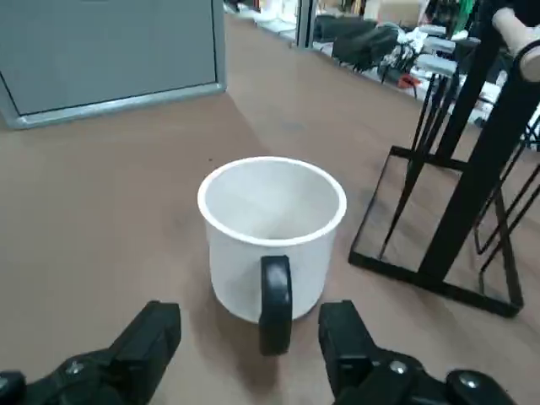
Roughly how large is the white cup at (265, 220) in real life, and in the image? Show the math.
Actual size ≈ 11.7 cm
Opposite edges: (238, 315), (284, 158)
Size in the image = sqrt((284 - 238)^2 + (315 - 158)^2) = 164 px
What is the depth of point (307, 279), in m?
0.200
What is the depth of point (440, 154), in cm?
41.9
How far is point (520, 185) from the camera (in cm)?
40.1
